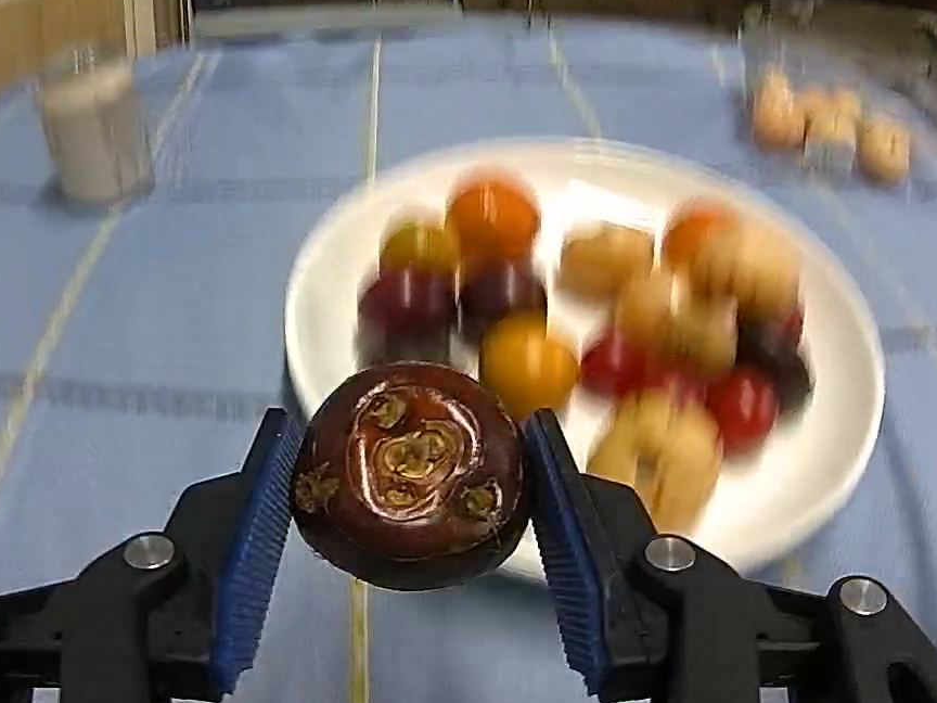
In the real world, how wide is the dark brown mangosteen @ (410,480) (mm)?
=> 39 millimetres
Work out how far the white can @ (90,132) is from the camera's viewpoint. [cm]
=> 35.2 centimetres
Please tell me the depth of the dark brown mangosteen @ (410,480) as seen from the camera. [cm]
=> 10.2 centimetres
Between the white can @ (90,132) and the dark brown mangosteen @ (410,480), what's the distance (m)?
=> 0.330 metres
